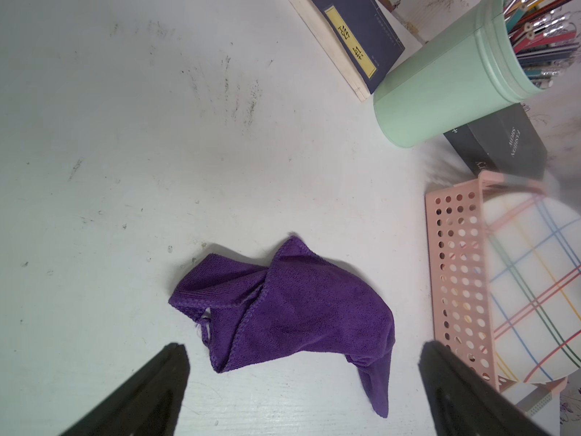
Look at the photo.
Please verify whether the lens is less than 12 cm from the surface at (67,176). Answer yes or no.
No.
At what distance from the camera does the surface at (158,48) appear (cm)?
Around 23.0 cm.
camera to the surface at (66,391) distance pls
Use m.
Around 0.187 m.
